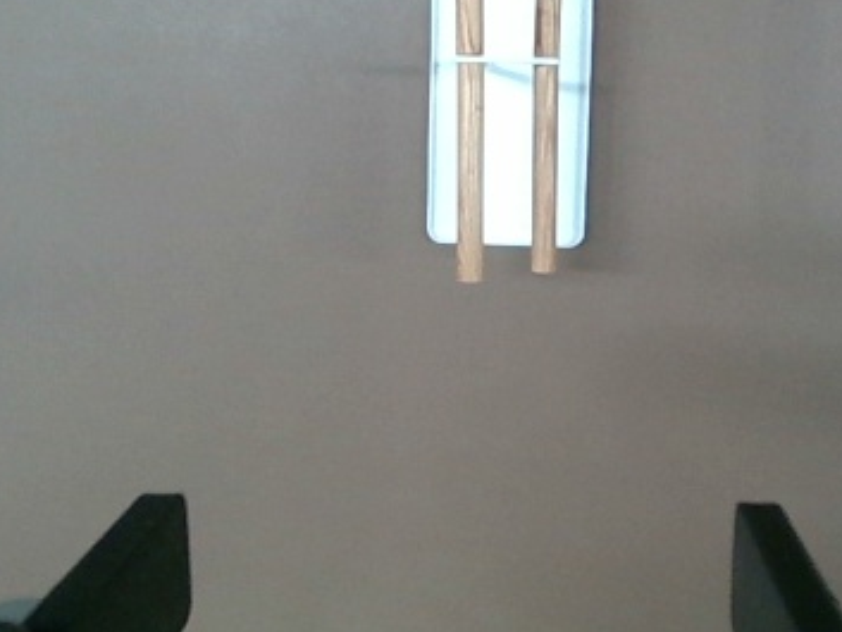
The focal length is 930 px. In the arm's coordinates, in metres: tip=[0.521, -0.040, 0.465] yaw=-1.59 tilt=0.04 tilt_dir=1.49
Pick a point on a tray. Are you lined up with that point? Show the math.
Tray: at (506, 134)
Spot straight below the gripper: (529, 258)
Error right in the image ≈ -0.013 m
Error up in the image ≈ 0.072 m
Image right, in the arm's axes = (cos(yaw), sin(yaw)) = (cos(-1.59), sin(-1.59)) = (-0.019, -1.000)
Image up, in the arm's axes = (-sin(yaw), cos(yaw)) = (1.000, -0.019)
Move = error right * image right + error up * image up = -0.013 * (-0.019, -1.000) + 0.072 * (1.000, -0.019) = (0.072, 0.012) m
Target = tip + move = (0.521, -0.040) + (0.072, 0.012) = (0.593, -0.028) m
Length of the move = sqrt(0.072^2 + 0.012^2) = 0.073 m
Lined up (within 0.02 m)? 0.073 >= 0.02, so no
